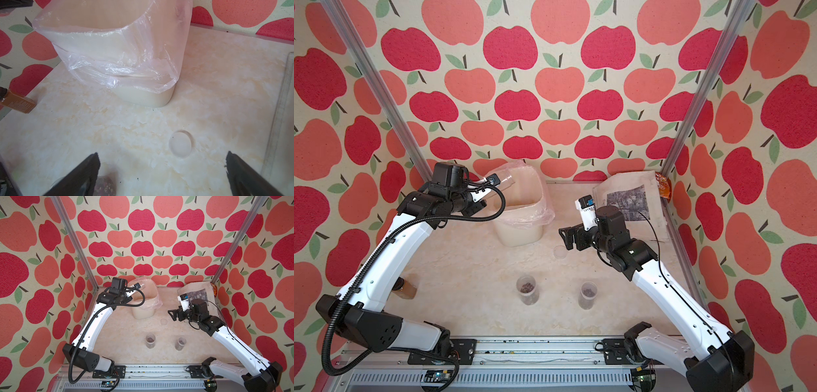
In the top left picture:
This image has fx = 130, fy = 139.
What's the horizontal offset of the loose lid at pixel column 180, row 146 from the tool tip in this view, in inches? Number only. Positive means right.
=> 1.7
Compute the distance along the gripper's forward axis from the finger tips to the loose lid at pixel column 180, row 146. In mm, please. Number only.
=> 171
